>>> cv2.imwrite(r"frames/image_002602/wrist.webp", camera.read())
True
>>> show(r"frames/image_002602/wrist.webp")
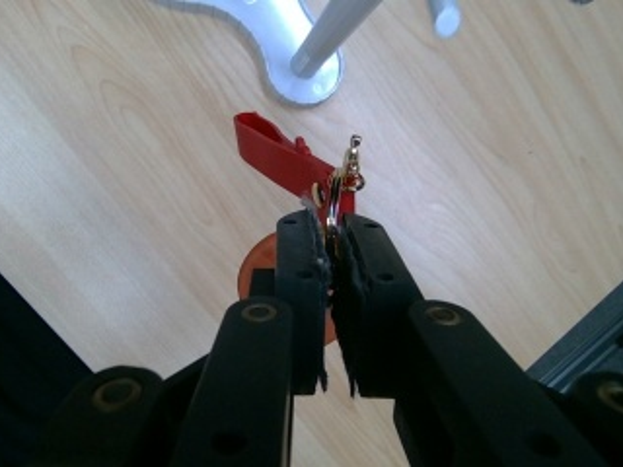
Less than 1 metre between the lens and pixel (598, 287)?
Yes.

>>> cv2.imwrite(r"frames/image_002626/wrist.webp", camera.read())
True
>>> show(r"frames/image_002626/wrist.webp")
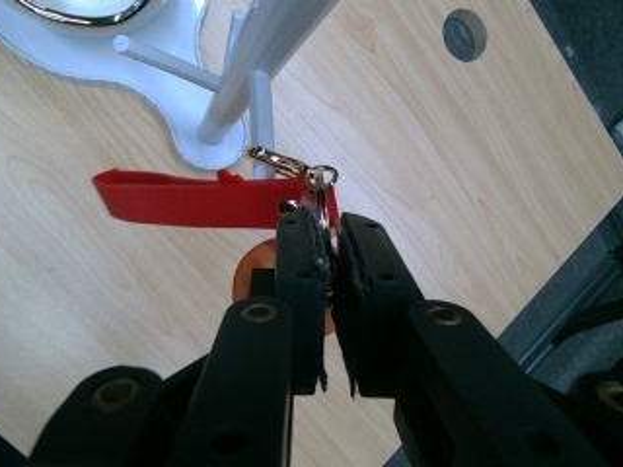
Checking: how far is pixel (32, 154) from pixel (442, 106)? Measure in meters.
0.349

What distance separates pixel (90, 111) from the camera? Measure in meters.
0.305

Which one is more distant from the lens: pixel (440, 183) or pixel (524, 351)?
pixel (524, 351)

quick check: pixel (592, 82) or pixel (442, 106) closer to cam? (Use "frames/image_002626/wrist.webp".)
pixel (442, 106)

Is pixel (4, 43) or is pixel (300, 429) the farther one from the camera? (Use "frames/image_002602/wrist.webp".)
pixel (300, 429)

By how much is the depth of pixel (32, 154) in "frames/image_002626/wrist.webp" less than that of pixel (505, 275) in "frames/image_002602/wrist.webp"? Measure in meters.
0.086

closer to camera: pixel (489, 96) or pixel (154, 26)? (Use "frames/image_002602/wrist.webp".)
pixel (154, 26)

